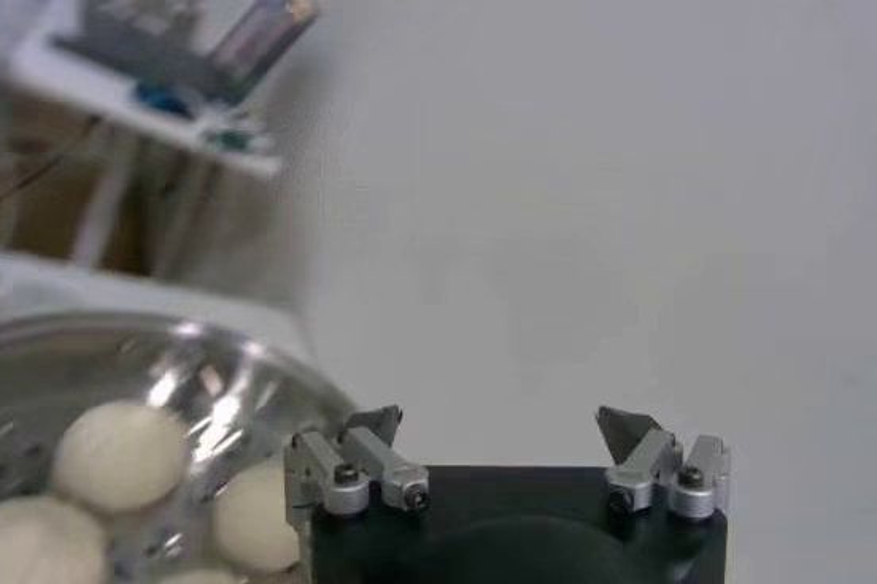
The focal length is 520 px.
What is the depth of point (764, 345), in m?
0.378
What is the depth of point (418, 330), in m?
0.692
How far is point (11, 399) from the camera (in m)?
0.350
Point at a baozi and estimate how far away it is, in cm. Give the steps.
Location: (119, 457)
Edge pixels: (62, 438), (181, 478)
Apparent size = sqrt((181 - 62)^2 + (478 - 438)^2) = 126 px
Real size ≈ 8.0 cm
Depth = focal length * real size / apparent size = 520 * 8.0 / 126 = 33.0 cm
